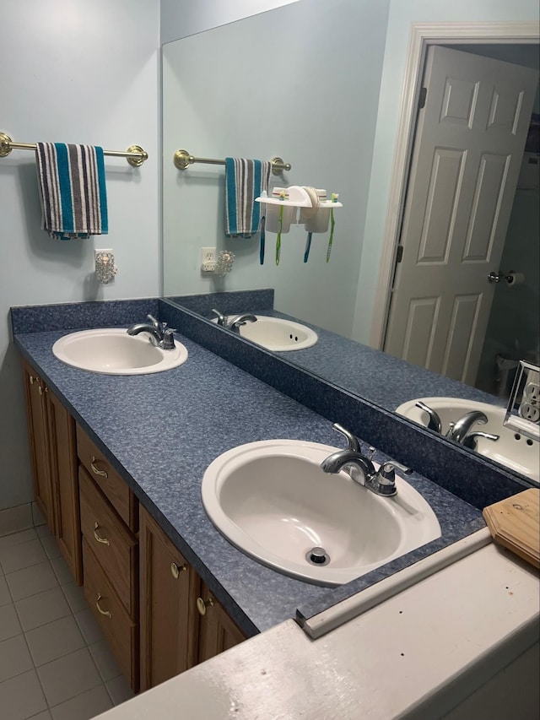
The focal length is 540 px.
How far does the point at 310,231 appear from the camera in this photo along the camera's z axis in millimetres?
1496

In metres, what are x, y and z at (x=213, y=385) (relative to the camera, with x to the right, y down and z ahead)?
(-0.17, 0.08, 1.65)

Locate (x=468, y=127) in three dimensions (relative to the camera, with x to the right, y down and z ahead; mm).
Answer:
(383, -448, 1049)

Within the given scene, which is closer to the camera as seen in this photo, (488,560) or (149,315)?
(488,560)

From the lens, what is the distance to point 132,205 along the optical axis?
208 centimetres

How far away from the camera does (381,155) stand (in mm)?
1258

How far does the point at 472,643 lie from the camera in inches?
24.8

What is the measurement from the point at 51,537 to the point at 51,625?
1.54 ft

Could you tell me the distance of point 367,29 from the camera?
50.2 inches

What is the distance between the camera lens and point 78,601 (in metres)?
1.90

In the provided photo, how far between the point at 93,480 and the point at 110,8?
157cm

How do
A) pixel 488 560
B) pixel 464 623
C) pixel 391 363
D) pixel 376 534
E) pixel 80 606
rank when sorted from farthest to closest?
pixel 80 606
pixel 391 363
pixel 376 534
pixel 488 560
pixel 464 623

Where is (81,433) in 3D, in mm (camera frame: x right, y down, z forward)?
(-540, 210, 1556)

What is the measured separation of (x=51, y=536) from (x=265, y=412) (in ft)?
4.16

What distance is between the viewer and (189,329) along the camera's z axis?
208 cm

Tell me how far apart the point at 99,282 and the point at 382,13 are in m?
1.34

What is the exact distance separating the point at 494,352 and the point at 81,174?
1.47 m

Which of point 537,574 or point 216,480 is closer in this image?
point 537,574

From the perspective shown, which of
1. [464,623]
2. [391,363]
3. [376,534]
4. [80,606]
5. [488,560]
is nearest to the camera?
[464,623]

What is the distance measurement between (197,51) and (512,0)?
125cm

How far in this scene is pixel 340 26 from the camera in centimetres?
137

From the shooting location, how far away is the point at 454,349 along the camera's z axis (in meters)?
1.15

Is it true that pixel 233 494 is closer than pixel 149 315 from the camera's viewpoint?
Yes
